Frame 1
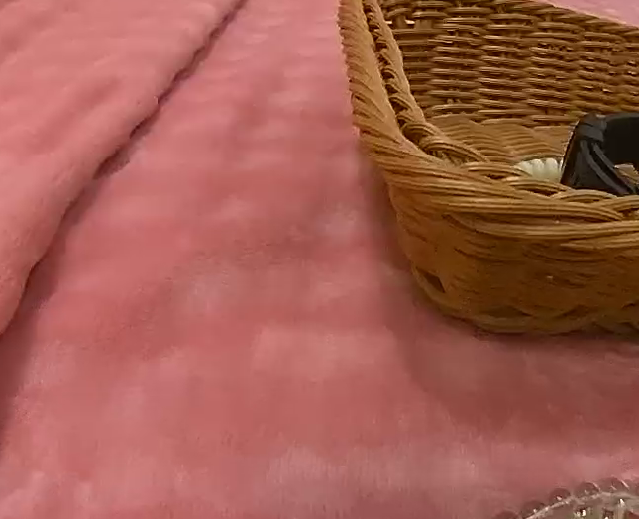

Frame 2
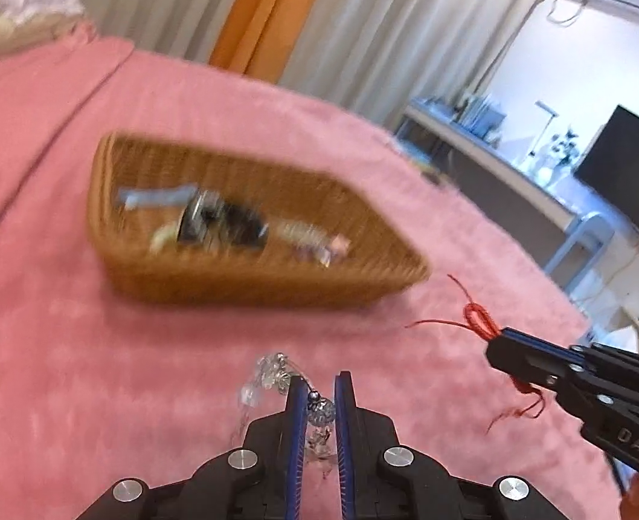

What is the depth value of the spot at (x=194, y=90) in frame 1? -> About 280 mm from the camera.
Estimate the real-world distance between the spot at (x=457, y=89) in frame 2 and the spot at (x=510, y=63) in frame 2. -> ~470 mm
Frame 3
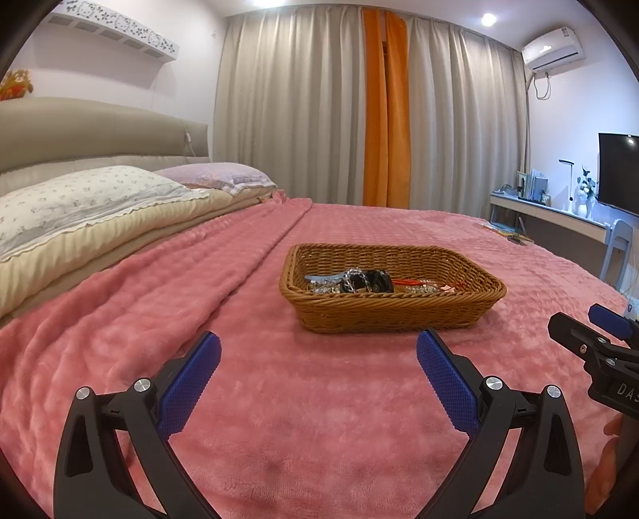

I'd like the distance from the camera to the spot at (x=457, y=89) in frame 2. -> About 2319 mm.
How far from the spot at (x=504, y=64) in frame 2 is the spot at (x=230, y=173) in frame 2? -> Roughly 2684 mm in a straight line.
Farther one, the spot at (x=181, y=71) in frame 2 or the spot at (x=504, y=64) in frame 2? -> The spot at (x=504, y=64) in frame 2 is farther.
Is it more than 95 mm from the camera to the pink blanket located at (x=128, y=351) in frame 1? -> yep
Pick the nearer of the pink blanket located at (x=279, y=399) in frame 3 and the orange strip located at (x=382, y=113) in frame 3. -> Going with the pink blanket.
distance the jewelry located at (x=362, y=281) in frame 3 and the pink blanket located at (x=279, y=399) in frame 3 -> That's roughly 172 mm.
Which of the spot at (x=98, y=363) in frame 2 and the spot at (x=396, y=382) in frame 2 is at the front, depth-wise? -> The spot at (x=98, y=363) in frame 2 is closer.
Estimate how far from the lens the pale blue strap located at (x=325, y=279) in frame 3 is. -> The depth is 382 mm.
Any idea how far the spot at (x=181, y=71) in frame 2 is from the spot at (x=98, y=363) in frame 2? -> Roughly 1049 mm.
